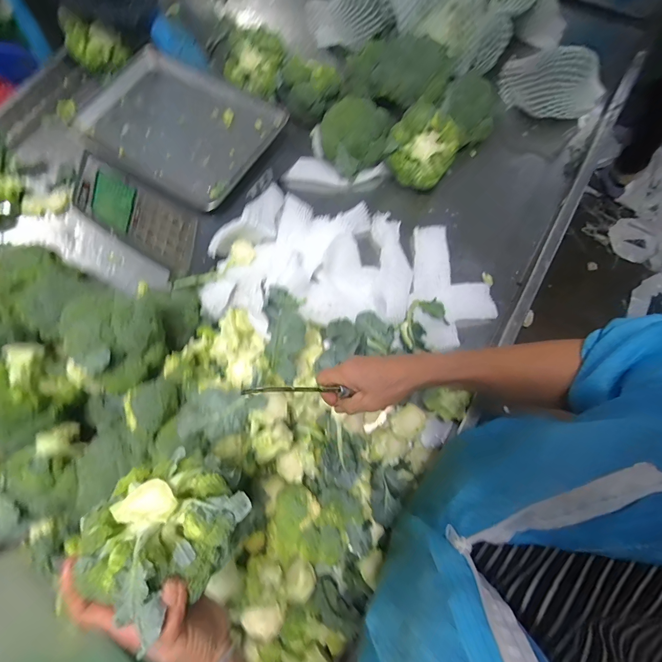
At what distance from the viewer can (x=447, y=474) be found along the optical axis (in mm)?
399

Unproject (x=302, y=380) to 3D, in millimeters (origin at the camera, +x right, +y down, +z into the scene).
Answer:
(-40, 70, 481)

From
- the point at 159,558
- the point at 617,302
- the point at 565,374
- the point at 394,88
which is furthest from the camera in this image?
the point at 617,302

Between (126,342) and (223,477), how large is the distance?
0.22m

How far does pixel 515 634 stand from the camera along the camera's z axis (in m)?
0.18

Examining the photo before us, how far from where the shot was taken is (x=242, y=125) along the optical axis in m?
0.60

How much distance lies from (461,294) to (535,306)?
1.00m

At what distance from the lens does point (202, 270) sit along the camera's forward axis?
1.984 feet

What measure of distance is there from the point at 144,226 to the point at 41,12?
1.976 ft

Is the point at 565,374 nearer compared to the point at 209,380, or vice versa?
the point at 565,374

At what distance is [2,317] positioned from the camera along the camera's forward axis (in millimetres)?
521

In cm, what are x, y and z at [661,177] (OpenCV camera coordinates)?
(147.6, -68.7, 152.7)

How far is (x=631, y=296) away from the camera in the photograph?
143.1 cm

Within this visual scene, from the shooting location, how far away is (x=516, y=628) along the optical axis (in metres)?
0.18

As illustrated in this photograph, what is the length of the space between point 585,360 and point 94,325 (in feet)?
1.75

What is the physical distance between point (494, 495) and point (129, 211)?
27.49 inches

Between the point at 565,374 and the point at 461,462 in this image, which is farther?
the point at 461,462

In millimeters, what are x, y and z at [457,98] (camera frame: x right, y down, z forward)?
(230, -424, 623)

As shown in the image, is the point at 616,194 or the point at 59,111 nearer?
the point at 59,111

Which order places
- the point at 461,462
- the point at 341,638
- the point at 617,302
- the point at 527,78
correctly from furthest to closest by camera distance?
1. the point at 617,302
2. the point at 527,78
3. the point at 341,638
4. the point at 461,462

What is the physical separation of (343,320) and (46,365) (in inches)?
16.25

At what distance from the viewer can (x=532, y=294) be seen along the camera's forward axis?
56.0cm

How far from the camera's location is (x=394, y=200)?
0.70 meters
